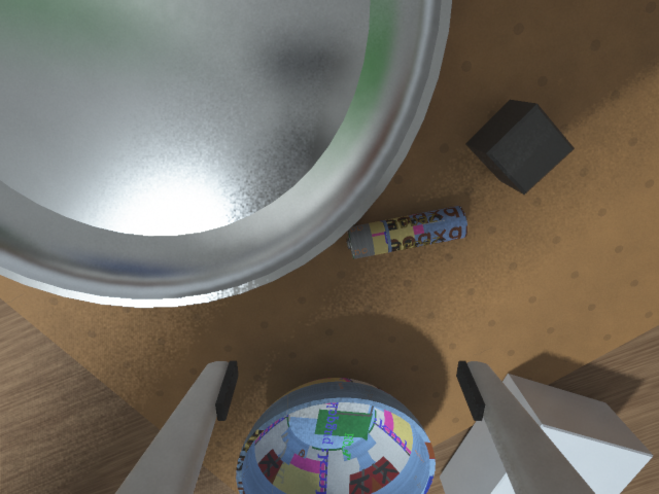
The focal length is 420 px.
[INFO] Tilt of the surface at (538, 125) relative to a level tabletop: 0 degrees
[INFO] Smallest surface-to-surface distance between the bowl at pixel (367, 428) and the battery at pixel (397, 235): 0.06 m
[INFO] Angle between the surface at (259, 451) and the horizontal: 60 degrees
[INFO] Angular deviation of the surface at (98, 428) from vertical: 90 degrees
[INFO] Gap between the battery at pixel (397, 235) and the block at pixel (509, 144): 0.02 m
